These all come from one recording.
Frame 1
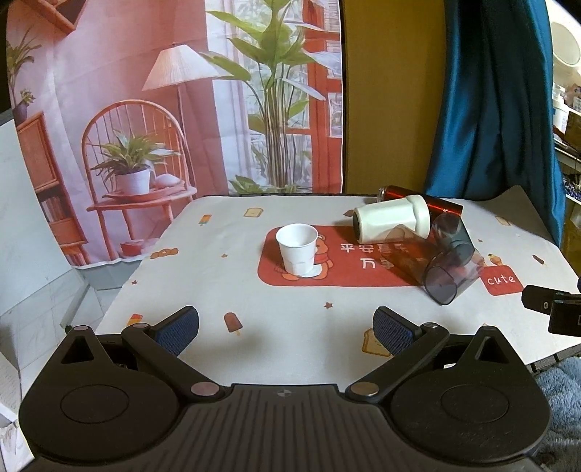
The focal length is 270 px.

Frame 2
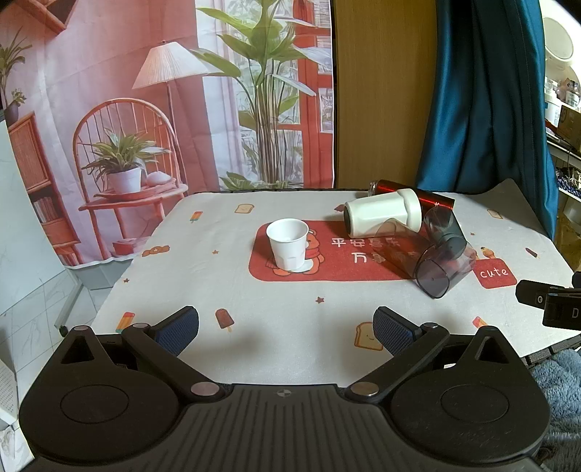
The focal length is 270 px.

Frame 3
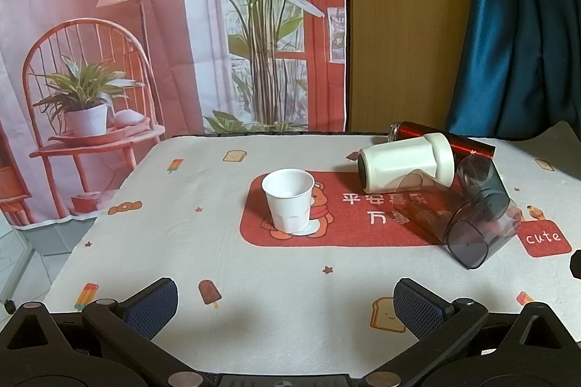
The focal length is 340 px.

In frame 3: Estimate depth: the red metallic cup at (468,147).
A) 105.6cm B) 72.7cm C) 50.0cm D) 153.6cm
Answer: C)
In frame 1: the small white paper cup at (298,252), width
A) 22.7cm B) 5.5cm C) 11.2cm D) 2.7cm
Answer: B)
